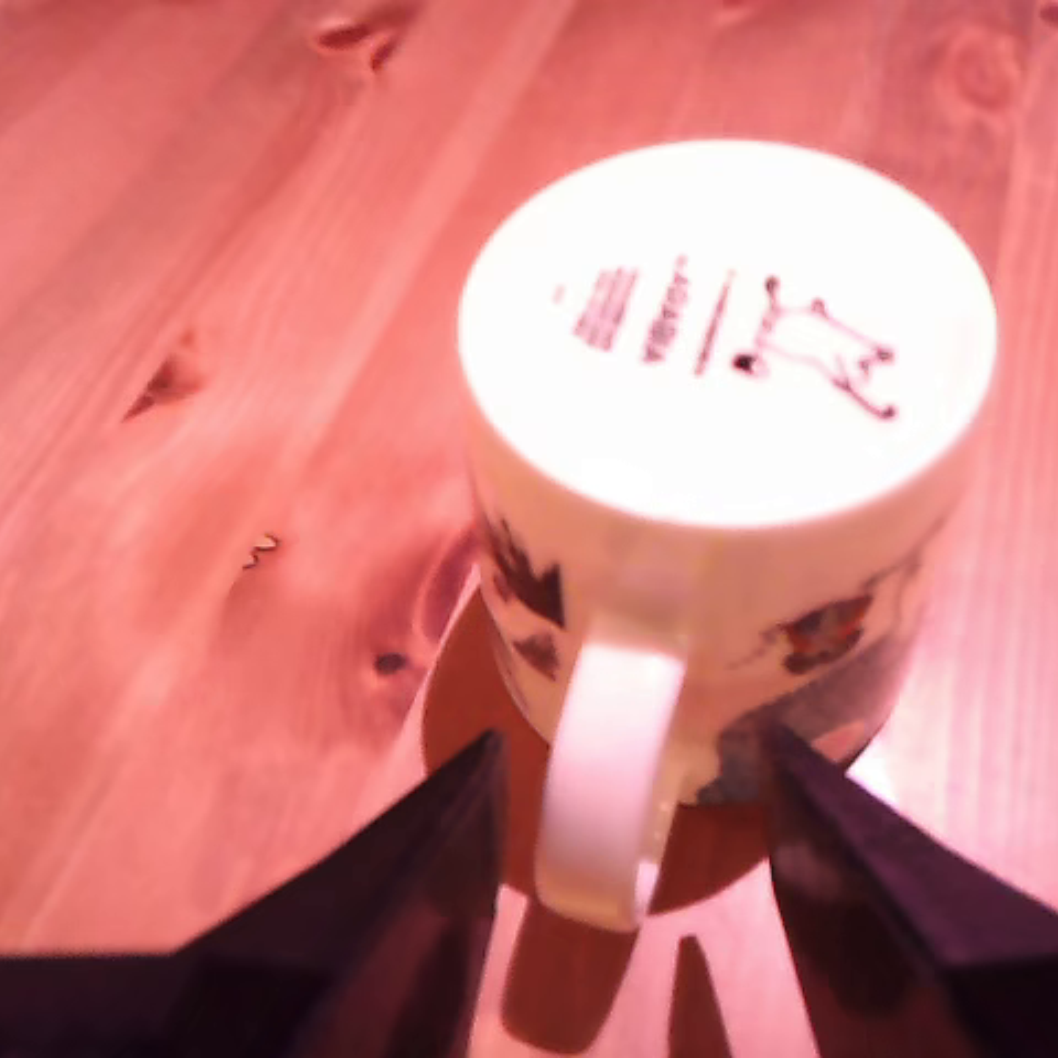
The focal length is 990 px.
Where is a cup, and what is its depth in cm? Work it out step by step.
Pixel: (726, 340)
Endpoints: (482, 550), (950, 510)
Span in the image = sqrt((950 - 482)^2 + (550 - 510)^2) = 470 px
Actual span ≈ 6.8 cm
Distance from the camera = focal length * actual span / span in the image = 990 * 6.8 / 470 = 14.3 cm
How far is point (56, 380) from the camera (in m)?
0.25
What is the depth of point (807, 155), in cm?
15.6
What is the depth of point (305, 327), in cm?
25.4
